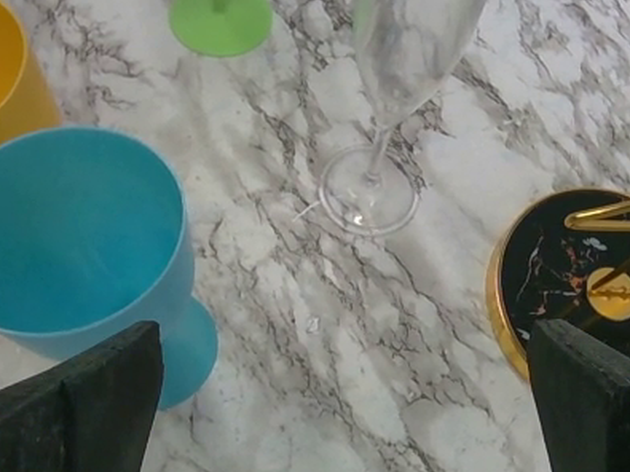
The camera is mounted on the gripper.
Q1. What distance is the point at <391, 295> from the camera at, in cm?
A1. 39.8 cm

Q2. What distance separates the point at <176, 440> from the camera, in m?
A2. 0.356 m

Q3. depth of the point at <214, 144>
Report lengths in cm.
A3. 43.8 cm

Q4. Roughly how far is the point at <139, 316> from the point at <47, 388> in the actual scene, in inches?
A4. 4.7 in

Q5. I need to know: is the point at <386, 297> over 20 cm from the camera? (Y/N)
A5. Y

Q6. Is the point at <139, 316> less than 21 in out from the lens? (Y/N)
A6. Y

